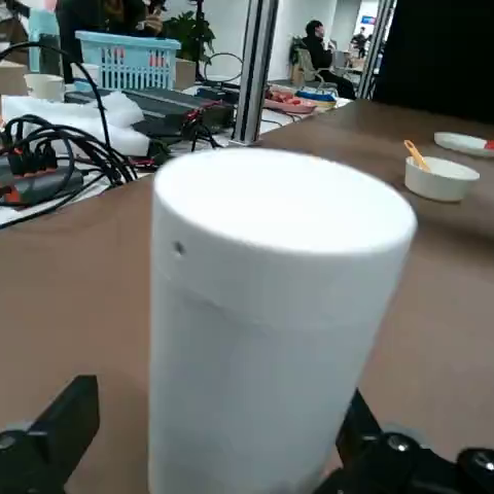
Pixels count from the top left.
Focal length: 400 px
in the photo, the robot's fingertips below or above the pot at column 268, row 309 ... below
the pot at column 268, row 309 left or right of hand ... right
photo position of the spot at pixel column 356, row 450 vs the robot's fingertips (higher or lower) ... lower
